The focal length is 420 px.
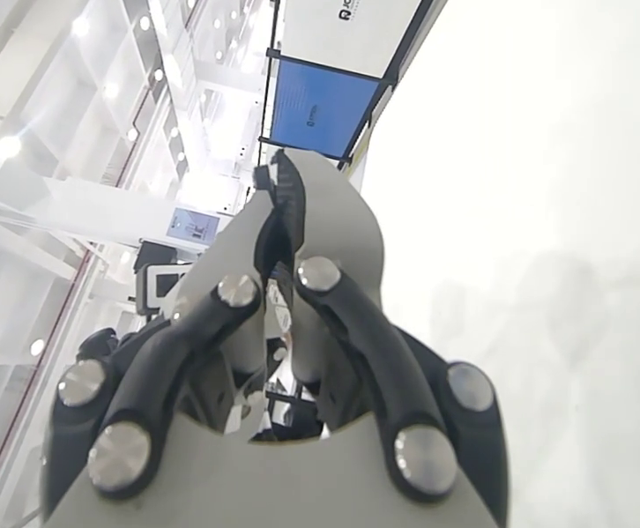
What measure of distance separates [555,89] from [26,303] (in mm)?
8060

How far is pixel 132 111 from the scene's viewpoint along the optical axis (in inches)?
279.58

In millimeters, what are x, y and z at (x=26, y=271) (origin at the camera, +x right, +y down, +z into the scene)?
(-4864, 116, 6261)

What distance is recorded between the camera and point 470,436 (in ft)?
0.248

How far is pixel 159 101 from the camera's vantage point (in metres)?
7.275

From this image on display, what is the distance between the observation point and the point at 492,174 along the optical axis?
0.968 ft

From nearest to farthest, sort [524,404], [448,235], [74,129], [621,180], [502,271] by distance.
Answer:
1. [621,180]
2. [524,404]
3. [502,271]
4. [448,235]
5. [74,129]

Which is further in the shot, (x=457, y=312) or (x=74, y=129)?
(x=74, y=129)

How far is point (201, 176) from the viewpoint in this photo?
751.9cm

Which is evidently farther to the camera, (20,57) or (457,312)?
(20,57)

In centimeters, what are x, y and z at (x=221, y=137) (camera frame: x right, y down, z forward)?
(-194.0, -256.9, 753.7)

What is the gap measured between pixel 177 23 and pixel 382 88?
19.732 feet

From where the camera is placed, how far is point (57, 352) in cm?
679.8

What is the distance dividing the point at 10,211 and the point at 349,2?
17.952ft

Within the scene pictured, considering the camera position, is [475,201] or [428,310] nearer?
[475,201]

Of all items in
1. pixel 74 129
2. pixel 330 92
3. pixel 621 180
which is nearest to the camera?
pixel 621 180

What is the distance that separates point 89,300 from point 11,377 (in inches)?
64.92

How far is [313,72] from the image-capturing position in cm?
297.2

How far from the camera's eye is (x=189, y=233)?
19.292 feet

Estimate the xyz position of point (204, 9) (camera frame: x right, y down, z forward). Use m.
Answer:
(-2.279, -5.152, 7.005)

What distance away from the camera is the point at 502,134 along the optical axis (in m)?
0.289

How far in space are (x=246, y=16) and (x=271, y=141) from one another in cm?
519.2

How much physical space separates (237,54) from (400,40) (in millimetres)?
5834
